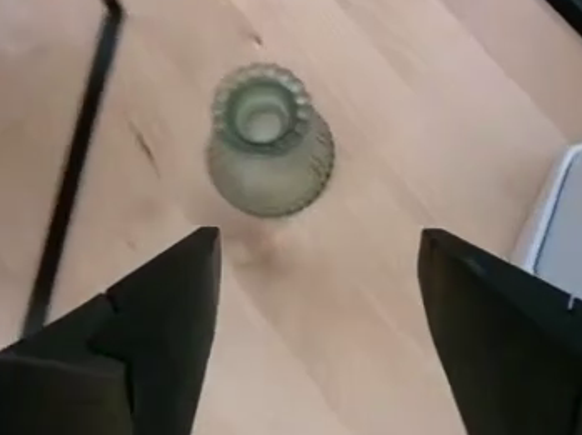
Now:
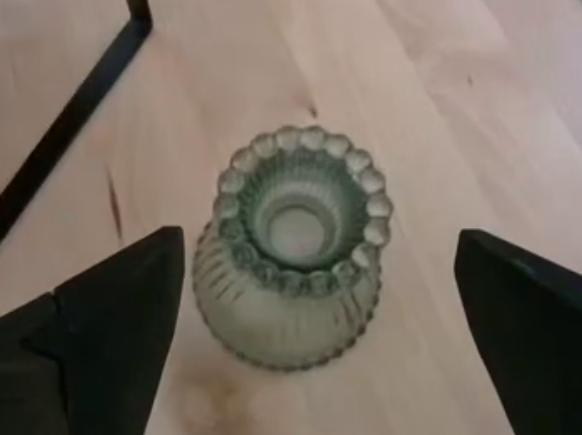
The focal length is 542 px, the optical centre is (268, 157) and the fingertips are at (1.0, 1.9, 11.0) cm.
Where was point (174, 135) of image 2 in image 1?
[167, 85]
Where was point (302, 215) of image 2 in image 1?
[263, 114]
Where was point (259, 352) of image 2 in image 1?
[267, 208]
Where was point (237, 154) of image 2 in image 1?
[217, 92]
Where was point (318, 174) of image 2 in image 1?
[266, 89]
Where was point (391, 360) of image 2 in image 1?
[354, 191]
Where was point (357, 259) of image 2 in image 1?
[297, 130]
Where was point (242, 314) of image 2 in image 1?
[249, 187]
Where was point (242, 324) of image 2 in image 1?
[251, 192]
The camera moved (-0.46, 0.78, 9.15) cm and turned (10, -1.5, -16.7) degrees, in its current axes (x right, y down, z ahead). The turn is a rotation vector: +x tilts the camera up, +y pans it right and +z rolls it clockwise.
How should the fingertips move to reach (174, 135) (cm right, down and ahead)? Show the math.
Match in image 1: (167, 85)
Lens distortion: small
With the camera's turn undone = (167, 85) rotated by (-10, 1.5, 16.7) degrees = (194, 155)
Disparity in x = 194 - 174 = 20 px
Pixels from centre = 194 - 268 = -74 px
Depth = (focal length * move right - pixels from centre * move ahead) / disparity = (542 * (-0.46) - (-74) * 9.15) / 20 = (-249.32 - (-677.1)) / 20 = 427.78 / 20 = 21.4 cm
Right of the camera = (x - centre x) * depth / focal length = (174 - 268) * 21.4 / 542 = -3.7 cm
Down from the camera = (y - centre y) * depth / focal length = (135 - 157) * 21.4 / 542 = -0.9 cm
Offset = (right, down, depth) - fingertips = (-3.7, -0.9, 21.4) - (1.0, 1.9, 11.0) = (-4.7, -2.8, 10.4) cm
Is that point where the fingertips would close? no
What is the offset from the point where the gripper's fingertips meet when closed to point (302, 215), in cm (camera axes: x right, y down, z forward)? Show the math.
Match in image 1: (263, 114)
Lens distortion: small
With the camera's turn undone = (263, 114) rotated by (-10, 1.5, 16.7) degrees = (276, 210)
Disparity in x = 276 - 302 = -26 px
Pixels from centre = 276 - 268 = 8 px
Depth = (focal length * move right - pixels from centre * move ahead) / disparity = (542 * (-0.46) - 8 * 9.15) / (-26) = (-249.32 - 73.2) / (-26) = -322.52 / (-26) = 12.4 cm
Right of the camera = (x - centre x) * depth / focal length = (302 - 268) * 12.4 / 542 = 0.8 cm
Down from the camera = (y - centre y) * depth / focal length = (215 - 157) * 12.4 / 542 = 1.3 cm
Offset = (right, down, depth) - fingertips = (0.8, 1.3, 12.4) - (1.0, 1.9, 11.0) = (-0.2, -0.6, 1.4) cm
Is that point where the fingertips would close? no
